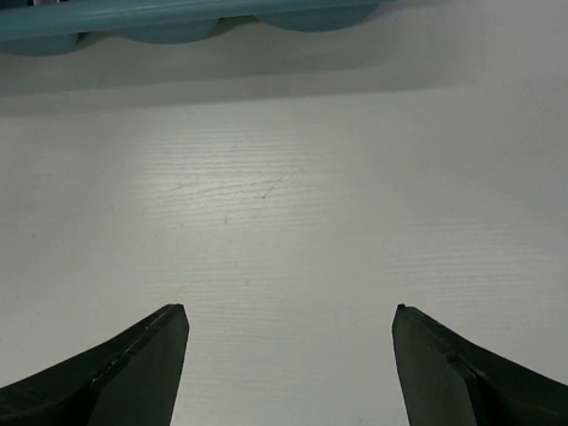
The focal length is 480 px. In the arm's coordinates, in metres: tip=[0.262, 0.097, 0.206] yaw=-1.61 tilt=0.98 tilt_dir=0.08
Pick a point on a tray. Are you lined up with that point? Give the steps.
Tray: at (147, 17)
Where the gripper would land if it went straight down: (340, 308)
Gap right in the picture ≈ -0.114 m
Gap up in the picture ≈ 0.188 m
Picture right, in the arm's axes = (cos(yaw), sin(yaw)) = (cos(-1.61), sin(-1.61)) = (-0.039, -0.999)
Picture up, in the arm's axes = (-sin(yaw), cos(yaw)) = (0.999, -0.039)
Move = gap right × picture right + gap up × picture up = -0.114 × (-0.039, -0.999) + 0.188 × (0.999, -0.039) = (0.192, 0.107) m
Goal = tip + move = (0.262, 0.097) + (0.192, 0.107) = (0.454, 0.204) m
Distance to move = √(0.192² + 0.107²) = 0.220 m
Lined up (within 0.02 m)? 0.220 ≥ 0.02, so no
